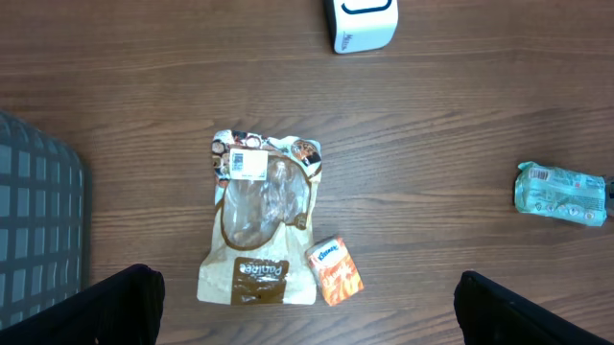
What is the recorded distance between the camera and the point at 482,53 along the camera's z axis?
49.7 cm

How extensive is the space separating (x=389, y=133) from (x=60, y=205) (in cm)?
42.6

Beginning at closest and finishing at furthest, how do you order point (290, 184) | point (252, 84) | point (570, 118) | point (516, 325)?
point (516, 325)
point (290, 184)
point (252, 84)
point (570, 118)

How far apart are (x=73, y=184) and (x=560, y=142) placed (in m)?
0.693

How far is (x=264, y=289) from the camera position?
1.313ft

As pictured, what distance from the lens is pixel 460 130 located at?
0.475 metres

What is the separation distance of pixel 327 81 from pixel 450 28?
224mm

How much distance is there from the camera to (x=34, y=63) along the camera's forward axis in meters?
0.437

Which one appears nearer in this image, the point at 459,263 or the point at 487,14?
the point at 459,263

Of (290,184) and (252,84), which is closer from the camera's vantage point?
(290,184)

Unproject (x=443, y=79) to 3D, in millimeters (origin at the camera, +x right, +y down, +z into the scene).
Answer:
(210, -148, 485)

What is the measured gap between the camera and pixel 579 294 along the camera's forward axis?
0.454 metres

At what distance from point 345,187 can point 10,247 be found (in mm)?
362

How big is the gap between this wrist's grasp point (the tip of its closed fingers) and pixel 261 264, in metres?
0.316

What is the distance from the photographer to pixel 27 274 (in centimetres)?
28.5

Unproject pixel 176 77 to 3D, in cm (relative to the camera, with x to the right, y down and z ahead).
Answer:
(-19.4, -14.0, 45.1)

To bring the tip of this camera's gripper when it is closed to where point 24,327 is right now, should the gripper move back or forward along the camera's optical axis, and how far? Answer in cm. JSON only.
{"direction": "back", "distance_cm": 3.7}

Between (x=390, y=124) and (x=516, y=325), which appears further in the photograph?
(x=390, y=124)

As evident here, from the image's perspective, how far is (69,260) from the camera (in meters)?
0.358

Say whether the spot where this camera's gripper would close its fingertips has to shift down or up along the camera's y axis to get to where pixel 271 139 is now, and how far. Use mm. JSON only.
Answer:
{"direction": "up", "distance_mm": 82}

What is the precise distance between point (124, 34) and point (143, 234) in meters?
0.293

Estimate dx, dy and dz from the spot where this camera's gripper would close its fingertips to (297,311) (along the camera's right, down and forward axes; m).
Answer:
(-0.015, 0.154, 0.325)

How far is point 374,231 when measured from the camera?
0.443 m

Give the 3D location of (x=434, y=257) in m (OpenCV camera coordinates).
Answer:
(0.179, 0.120, 0.445)

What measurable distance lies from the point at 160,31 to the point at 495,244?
1.928 ft

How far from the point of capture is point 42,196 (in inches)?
12.25

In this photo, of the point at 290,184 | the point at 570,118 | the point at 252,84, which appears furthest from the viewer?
the point at 570,118
